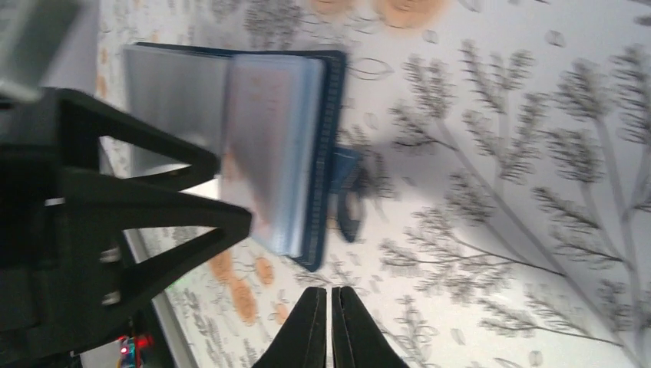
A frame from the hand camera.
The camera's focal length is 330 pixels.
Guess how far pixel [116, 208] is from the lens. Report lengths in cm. Around 11.0cm
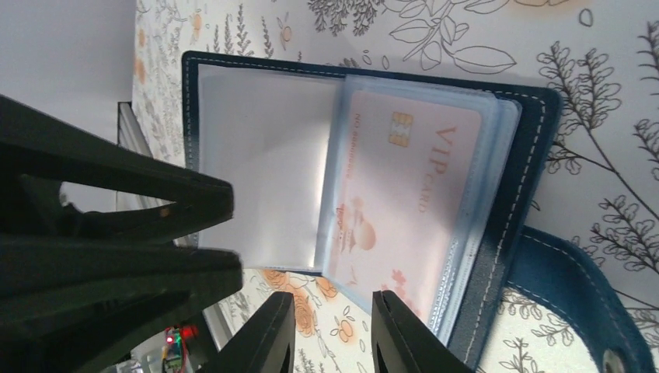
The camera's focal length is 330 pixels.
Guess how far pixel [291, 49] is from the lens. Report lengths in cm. Around 17.7cm
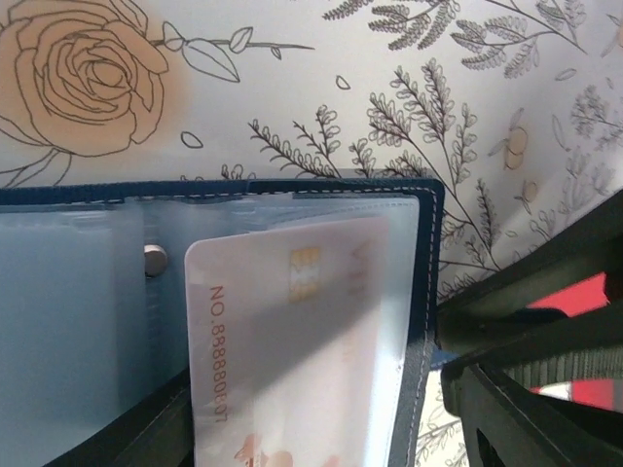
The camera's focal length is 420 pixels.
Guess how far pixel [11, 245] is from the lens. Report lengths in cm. Around 7.2cm
